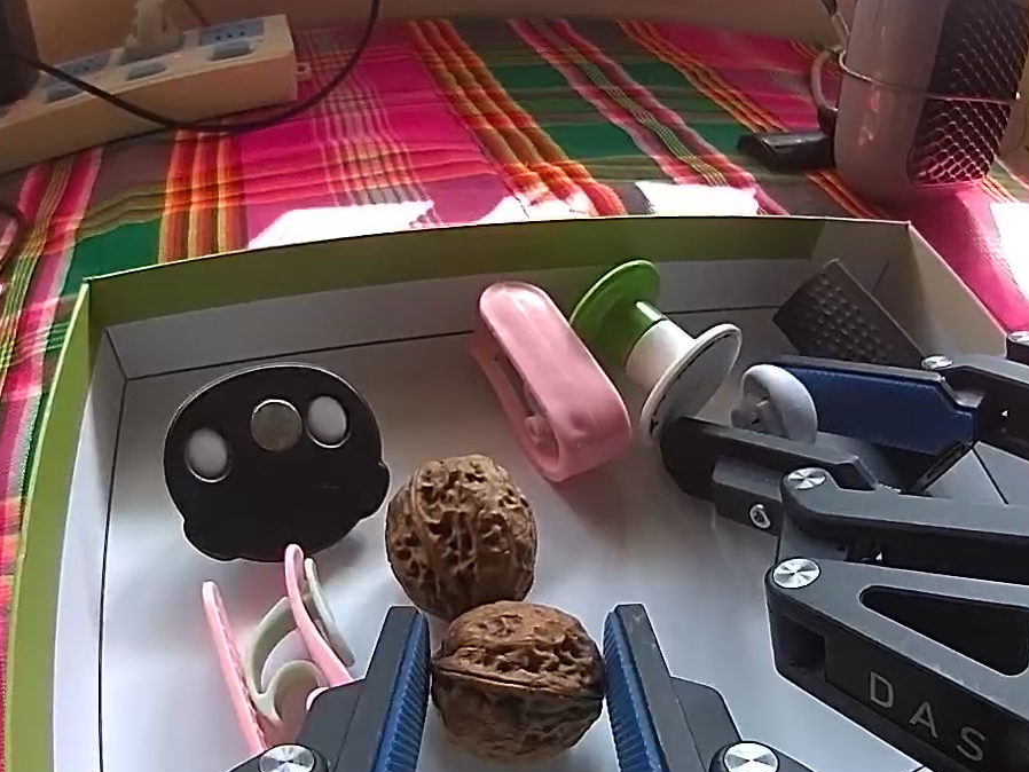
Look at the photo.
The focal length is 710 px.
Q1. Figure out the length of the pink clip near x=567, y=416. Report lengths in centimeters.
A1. 4.9

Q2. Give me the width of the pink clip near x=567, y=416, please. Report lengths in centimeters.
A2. 2.5

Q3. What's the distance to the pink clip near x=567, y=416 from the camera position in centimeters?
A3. 14.8

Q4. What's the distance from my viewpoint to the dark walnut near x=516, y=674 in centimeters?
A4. 10.8

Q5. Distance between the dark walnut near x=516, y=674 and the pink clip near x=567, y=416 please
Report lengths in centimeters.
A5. 6.0

